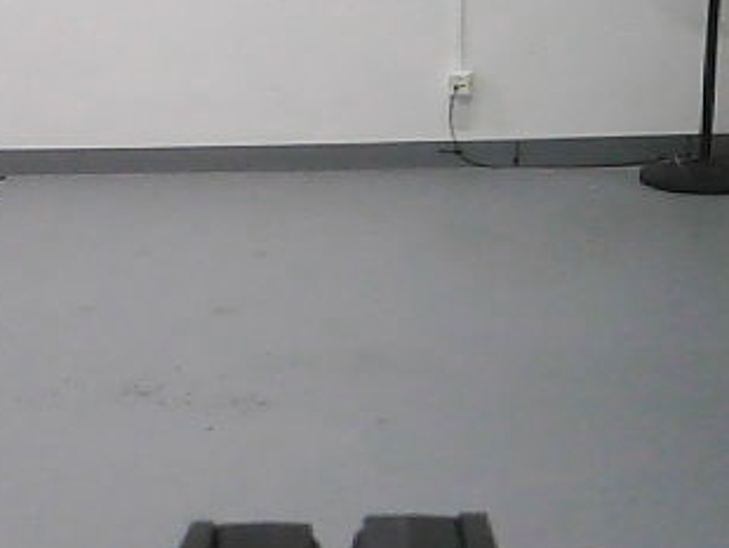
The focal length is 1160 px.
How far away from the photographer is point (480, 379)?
7.941 feet

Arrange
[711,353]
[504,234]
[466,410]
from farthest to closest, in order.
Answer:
[504,234]
[711,353]
[466,410]

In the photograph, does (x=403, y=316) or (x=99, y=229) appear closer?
(x=403, y=316)

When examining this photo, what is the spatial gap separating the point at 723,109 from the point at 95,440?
104.54 inches

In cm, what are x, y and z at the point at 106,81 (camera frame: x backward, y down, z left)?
(-407.3, -67.7, 90.4)

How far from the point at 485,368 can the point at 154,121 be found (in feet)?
6.778

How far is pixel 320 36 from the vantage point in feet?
13.203

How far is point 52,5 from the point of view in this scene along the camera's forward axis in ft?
13.079

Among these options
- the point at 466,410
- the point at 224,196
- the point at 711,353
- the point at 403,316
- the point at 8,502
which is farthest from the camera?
the point at 224,196

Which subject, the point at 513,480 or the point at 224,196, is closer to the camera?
the point at 513,480

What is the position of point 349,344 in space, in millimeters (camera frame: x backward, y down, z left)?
(-2625, 160, 35)

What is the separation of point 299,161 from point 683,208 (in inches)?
53.09

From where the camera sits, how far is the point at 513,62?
403.7cm

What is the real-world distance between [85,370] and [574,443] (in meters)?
1.067

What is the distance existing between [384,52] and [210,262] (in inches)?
48.16

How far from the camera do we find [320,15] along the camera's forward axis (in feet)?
13.121

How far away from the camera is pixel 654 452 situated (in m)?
2.089

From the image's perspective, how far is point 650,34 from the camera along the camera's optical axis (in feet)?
13.052

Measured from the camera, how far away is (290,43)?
13.223 feet

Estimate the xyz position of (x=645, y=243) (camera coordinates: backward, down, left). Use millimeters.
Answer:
(-3250, -84, -778)

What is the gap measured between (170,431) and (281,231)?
1.326 meters

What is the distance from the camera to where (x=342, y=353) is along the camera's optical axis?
8.417ft
